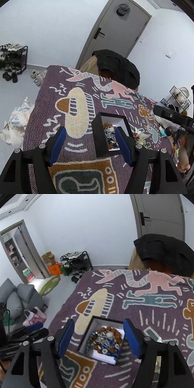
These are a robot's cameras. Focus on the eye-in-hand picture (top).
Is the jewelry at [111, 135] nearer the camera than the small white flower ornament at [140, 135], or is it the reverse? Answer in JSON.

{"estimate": "jewelry"}

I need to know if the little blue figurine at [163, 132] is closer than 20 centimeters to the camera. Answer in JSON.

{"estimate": false}

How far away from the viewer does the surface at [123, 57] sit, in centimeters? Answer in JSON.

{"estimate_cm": 76.1}

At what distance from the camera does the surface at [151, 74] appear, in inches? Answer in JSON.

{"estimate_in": 46.2}

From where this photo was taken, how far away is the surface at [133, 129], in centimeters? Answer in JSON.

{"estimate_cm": 35.9}

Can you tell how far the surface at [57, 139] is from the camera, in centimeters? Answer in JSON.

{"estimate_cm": 8.1}

